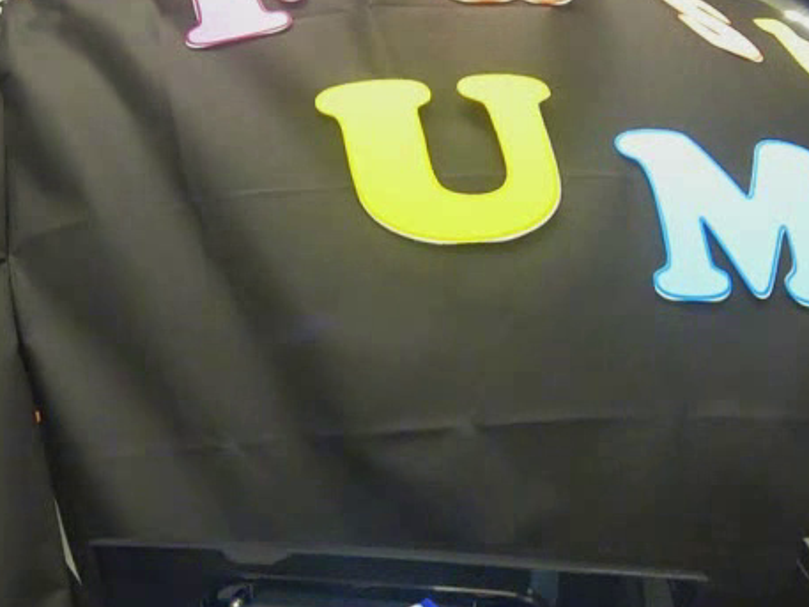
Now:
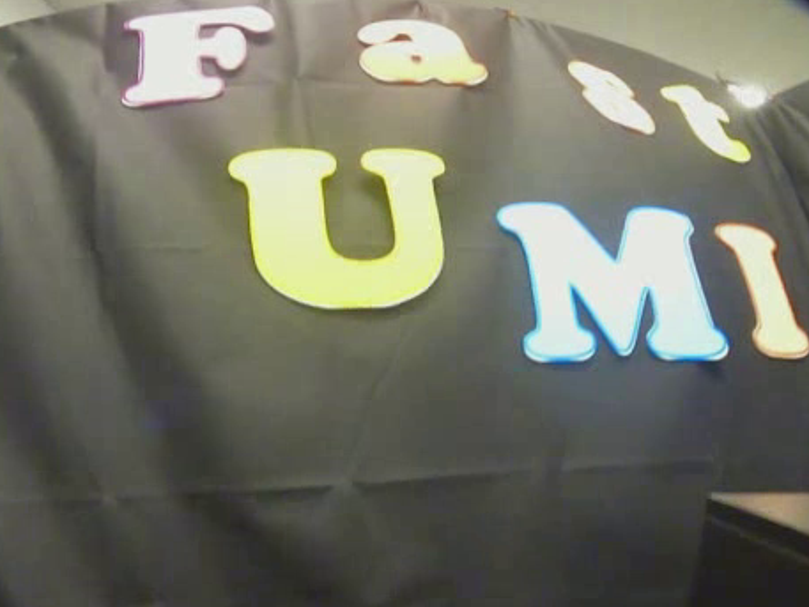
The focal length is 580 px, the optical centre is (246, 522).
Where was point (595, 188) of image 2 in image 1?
[714, 117]
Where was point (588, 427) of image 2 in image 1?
[724, 374]
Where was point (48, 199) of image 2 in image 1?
[132, 151]
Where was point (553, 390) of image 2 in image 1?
[687, 332]
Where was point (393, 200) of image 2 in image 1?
[499, 128]
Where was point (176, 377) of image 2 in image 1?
[291, 324]
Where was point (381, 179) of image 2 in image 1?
[482, 106]
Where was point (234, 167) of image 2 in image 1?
[321, 101]
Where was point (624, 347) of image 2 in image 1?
[761, 290]
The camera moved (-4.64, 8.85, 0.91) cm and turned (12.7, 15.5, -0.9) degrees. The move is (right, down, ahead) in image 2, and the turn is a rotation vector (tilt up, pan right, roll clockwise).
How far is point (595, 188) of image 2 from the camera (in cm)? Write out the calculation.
Same point in image 1: (714, 117)
Lens distortion: too large to triangulate
Estimated depth: about 65.1 cm
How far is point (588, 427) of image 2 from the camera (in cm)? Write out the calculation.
Same point in image 1: (724, 374)
Lens distortion: too large to triangulate
Estimated depth: about 73.5 cm
